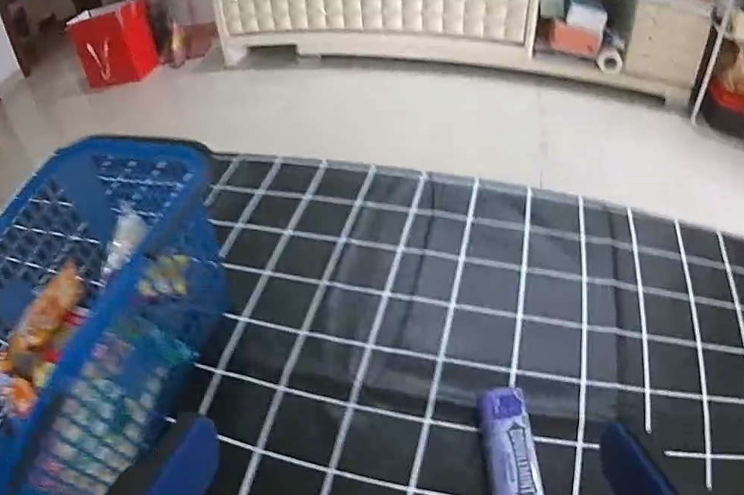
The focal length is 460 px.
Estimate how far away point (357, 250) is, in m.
0.383
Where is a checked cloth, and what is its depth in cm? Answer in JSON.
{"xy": [706, 337], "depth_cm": 32.0}
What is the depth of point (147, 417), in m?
0.261
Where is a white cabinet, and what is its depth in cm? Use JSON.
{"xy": [391, 7], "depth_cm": 133.2}
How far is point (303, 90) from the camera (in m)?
1.425
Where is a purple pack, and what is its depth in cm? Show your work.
Position in the image: (510, 450)
Edges: (484, 456), (535, 446)
Size in pixels = √((535 - 484)² + (456 - 446)²) = 52 px
True size ≈ 3.1 cm
Distance = focal length × true size / size in pixels = 460 × 3.1 / 52 = 27.4 cm
